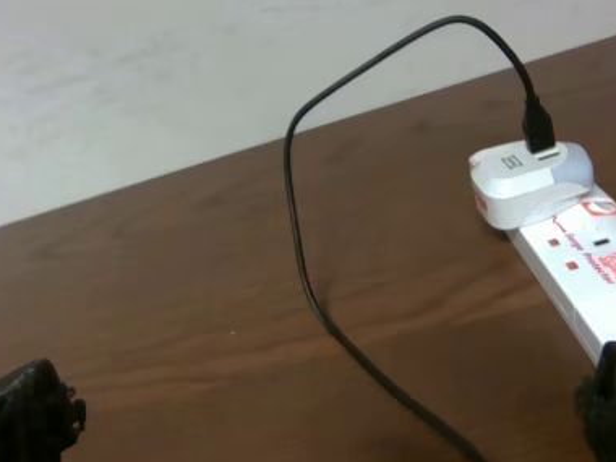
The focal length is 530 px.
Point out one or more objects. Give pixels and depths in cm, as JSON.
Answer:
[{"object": "white adapter", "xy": [530, 182], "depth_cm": 31.4}]

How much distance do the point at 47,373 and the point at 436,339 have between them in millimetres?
249

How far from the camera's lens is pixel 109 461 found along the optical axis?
310mm

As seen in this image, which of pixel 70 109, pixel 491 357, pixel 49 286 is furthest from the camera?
pixel 70 109

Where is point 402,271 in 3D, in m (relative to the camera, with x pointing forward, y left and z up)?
(0.361, -0.065, -0.027)

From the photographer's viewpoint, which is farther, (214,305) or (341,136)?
(341,136)

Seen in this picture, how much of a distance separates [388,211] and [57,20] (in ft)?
1.276

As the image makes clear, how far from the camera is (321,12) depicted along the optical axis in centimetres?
53.5

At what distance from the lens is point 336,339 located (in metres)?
0.330

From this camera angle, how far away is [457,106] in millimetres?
535

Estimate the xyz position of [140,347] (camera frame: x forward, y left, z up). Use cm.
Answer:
(38.4, 12.1, -8.4)

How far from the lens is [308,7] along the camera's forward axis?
53.2 centimetres

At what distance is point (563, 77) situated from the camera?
51.7 cm

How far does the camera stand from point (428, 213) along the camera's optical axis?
0.404 meters

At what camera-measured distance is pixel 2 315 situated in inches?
19.11

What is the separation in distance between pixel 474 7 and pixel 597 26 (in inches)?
5.64

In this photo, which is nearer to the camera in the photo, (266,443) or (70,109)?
(266,443)

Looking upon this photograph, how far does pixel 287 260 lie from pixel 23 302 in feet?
0.865
